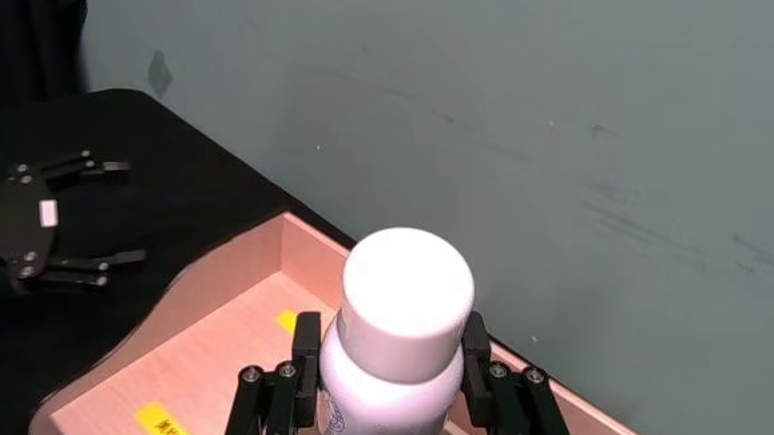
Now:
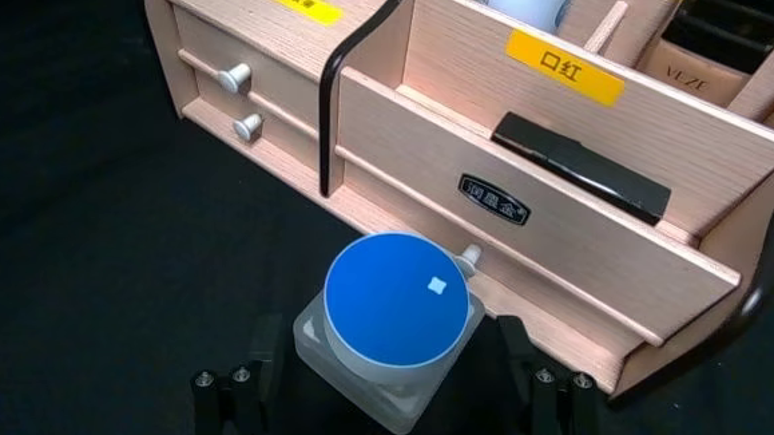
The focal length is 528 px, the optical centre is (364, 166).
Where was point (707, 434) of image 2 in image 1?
out of view
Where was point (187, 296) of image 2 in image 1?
out of view
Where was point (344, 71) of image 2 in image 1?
out of view
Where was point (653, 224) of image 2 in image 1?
out of view
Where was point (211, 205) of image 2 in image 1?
out of view
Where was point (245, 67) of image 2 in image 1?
out of view
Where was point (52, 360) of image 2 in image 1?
out of view
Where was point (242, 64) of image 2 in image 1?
out of view
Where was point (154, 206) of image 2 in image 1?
out of view
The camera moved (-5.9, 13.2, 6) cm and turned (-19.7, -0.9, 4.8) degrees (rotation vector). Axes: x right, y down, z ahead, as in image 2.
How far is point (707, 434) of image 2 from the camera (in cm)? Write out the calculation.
Same point in image 1: out of view, so can't triangulate
Depth by eye ≈ 21.8 cm
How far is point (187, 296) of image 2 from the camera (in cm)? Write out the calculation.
Same point in image 1: out of view, so can't triangulate
Depth by eye ≈ 24.4 cm
